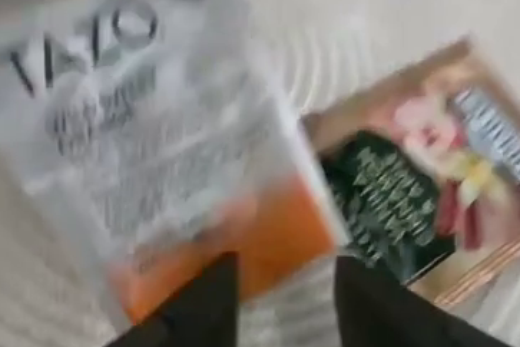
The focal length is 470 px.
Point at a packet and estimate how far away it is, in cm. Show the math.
Location: (456, 187)
Endpoints: (369, 89), (506, 264)
Span in the image = sqrt((506 - 369)^2 + (264 - 89)^2) = 222 px
True span: about 6.4 cm
Distance from the camera = focal length * true span / span in the image = 470 * 6.4 / 222 = 13.5 cm
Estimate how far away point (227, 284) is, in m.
0.087
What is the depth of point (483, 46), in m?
0.155
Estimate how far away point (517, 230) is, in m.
0.133
